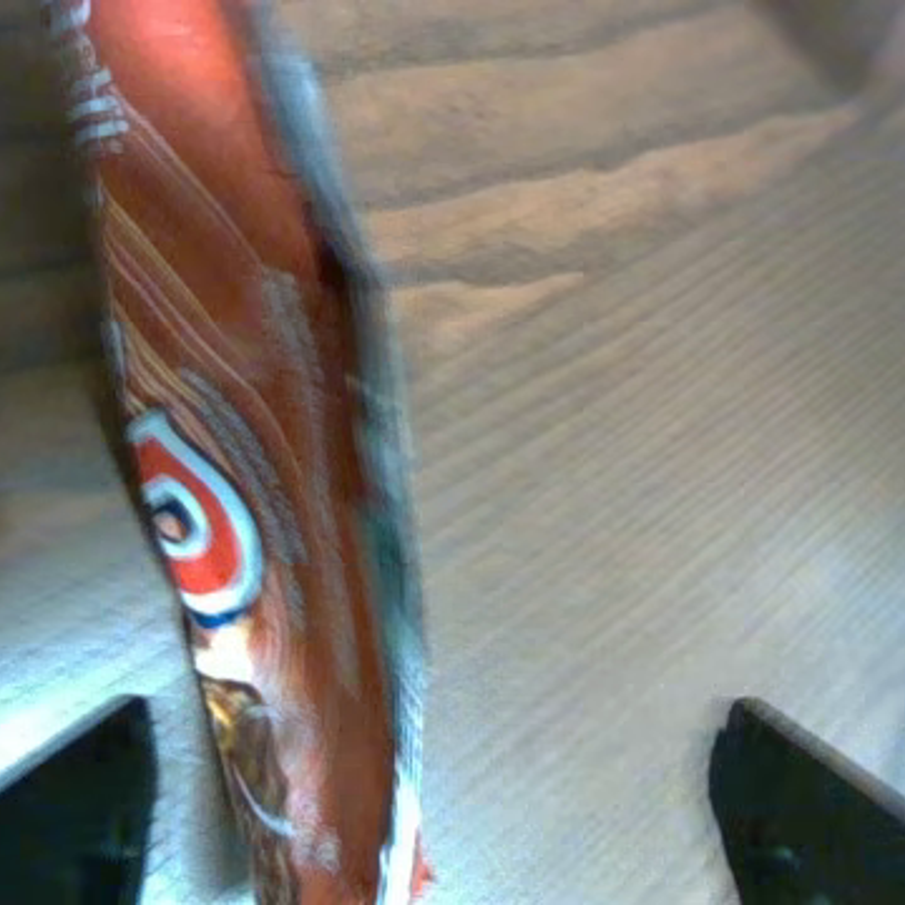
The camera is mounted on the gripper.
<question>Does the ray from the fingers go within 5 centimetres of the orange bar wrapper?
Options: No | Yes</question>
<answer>Yes</answer>
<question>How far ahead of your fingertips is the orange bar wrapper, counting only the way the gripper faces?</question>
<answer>2.9 centimetres</answer>
